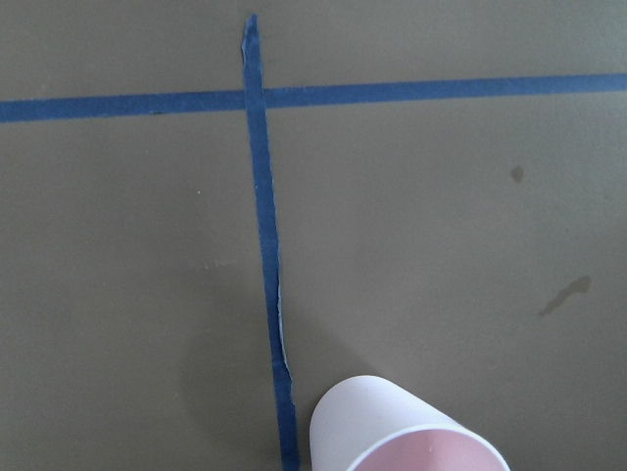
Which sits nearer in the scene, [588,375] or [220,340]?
[220,340]

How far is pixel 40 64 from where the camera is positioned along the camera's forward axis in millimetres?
214

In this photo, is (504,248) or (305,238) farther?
(504,248)

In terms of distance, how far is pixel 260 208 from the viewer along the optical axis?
235mm

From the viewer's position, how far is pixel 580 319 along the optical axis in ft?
0.893

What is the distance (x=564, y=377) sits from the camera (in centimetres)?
27.2

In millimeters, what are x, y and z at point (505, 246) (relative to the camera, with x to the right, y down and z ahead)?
(109, 5, 261)

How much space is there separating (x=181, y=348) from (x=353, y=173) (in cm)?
12.7

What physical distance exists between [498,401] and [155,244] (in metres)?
0.211

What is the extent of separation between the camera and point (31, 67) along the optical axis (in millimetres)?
213

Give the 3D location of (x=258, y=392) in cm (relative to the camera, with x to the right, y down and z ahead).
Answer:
(-2.9, 8.1, 24.0)

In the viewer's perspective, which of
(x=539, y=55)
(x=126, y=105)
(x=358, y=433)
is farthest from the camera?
(x=539, y=55)

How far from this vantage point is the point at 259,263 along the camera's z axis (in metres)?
0.237

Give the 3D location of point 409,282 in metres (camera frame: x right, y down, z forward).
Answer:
(0.053, 0.024, 0.252)

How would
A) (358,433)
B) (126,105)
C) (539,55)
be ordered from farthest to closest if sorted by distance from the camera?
(539,55)
(126,105)
(358,433)

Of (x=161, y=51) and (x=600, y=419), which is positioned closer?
(x=161, y=51)

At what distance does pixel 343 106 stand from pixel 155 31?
0.327 feet

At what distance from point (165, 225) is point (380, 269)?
11.5 cm

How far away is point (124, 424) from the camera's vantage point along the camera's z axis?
229 millimetres

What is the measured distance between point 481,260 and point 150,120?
19.2cm

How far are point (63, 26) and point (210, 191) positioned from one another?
0.102m

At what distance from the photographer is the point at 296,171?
0.780 feet

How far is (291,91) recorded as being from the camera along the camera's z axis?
23.5 centimetres
